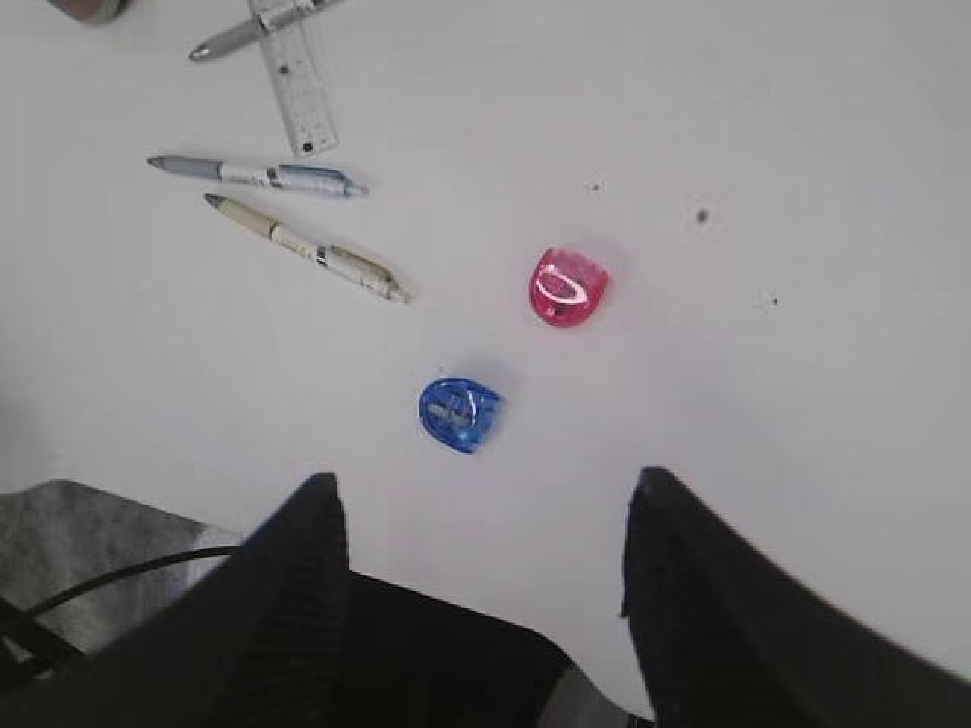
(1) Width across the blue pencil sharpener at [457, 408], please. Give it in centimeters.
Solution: 4.2 centimeters
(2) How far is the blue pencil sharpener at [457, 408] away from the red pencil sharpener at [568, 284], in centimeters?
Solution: 8.9 centimeters
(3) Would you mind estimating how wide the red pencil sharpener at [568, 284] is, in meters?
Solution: 0.037 meters
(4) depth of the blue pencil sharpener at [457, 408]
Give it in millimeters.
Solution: 398 millimeters
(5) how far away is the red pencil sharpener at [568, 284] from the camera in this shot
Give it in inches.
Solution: 15.4 inches
